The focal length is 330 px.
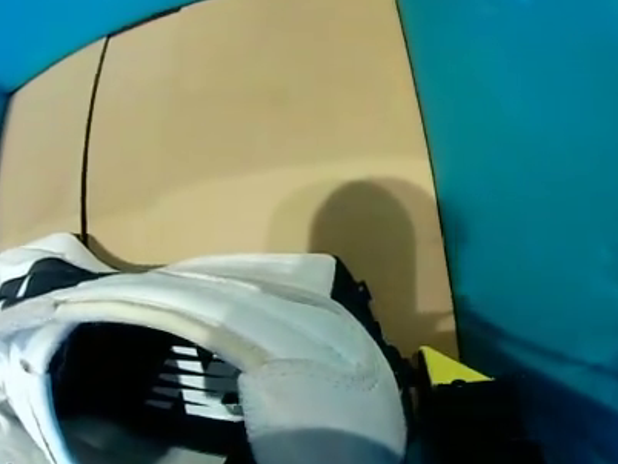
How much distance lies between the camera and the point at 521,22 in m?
0.062

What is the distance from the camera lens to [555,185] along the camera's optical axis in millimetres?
64

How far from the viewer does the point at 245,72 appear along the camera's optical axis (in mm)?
166

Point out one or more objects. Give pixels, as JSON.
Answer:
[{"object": "white shoe", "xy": [185, 358]}]

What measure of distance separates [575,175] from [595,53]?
0.100 ft

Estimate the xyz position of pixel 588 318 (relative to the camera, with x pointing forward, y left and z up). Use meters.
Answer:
(0.055, -0.066, -0.022)

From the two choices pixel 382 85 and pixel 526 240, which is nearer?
pixel 526 240

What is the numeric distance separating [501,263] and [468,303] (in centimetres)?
3.9

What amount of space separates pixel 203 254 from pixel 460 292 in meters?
0.128

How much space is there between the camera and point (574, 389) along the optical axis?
5.8 cm

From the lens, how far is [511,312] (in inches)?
3.68

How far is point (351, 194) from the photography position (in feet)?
0.515

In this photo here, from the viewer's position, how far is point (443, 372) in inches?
3.51

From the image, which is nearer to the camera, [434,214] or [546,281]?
[546,281]

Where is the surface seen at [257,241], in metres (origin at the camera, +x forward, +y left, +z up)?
(0.159, 0.026, -0.005)

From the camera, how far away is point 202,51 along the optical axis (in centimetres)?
17.0

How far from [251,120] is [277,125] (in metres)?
0.015

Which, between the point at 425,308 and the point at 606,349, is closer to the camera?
the point at 606,349
